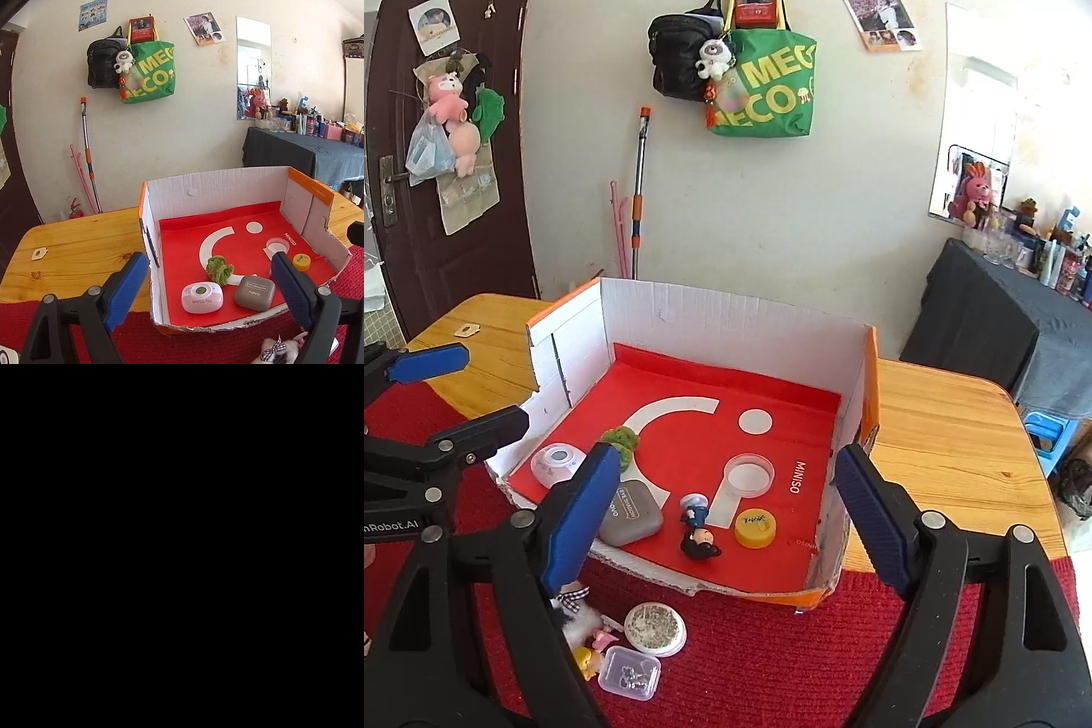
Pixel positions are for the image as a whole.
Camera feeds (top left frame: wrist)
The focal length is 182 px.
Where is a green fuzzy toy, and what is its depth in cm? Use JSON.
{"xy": [219, 269], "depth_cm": 23.2}
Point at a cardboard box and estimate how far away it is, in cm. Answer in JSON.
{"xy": [217, 192], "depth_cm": 33.5}
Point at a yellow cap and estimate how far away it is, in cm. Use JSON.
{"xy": [301, 262], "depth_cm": 24.3}
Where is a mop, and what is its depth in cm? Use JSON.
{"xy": [87, 153], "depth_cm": 94.4}
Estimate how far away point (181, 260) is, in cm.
28.3
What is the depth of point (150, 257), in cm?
23.2
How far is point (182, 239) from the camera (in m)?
0.32
